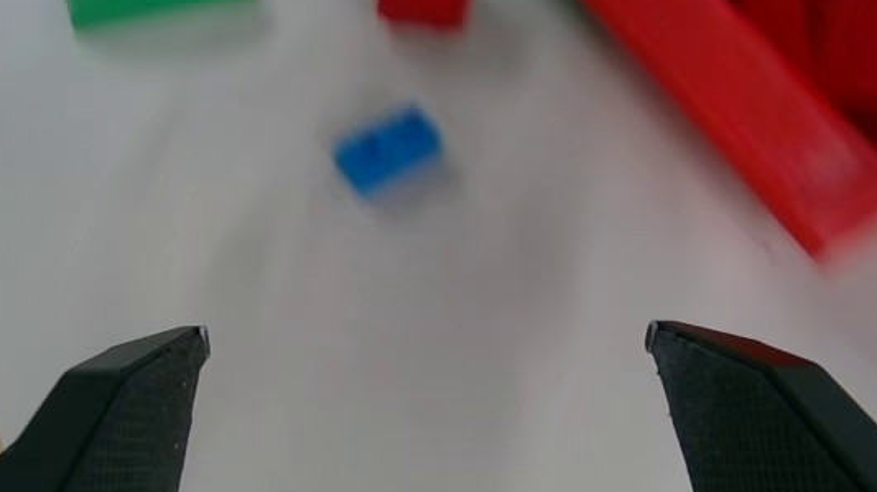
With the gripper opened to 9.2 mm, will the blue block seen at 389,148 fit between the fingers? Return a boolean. false
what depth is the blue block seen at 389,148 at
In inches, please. The blue block seen at 389,148 lies at roughly 8 in from the camera.
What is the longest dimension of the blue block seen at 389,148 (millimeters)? The span of the blue block seen at 389,148 along its longest direction is 33 mm.
